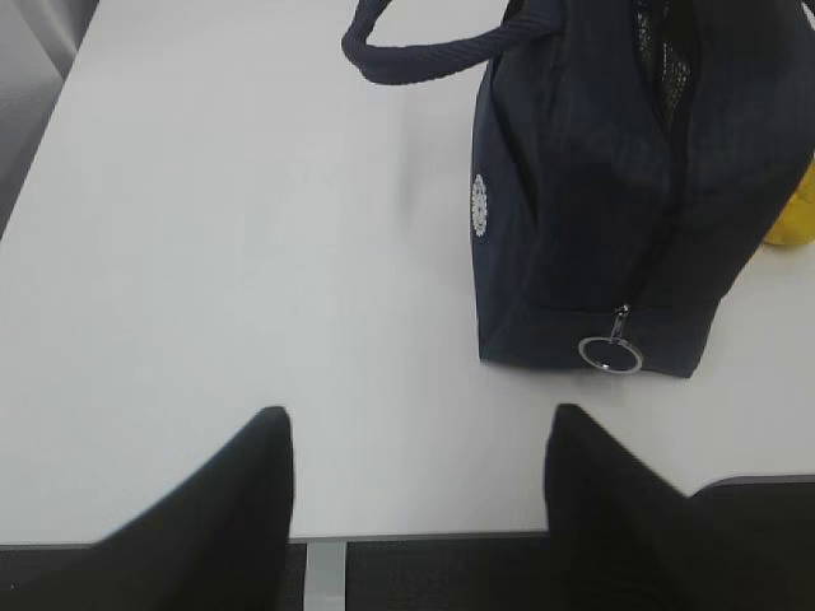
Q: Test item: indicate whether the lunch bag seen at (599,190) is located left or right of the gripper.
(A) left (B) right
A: B
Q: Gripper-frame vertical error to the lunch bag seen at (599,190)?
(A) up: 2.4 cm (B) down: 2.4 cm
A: A
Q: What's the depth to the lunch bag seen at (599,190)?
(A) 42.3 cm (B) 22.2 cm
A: B
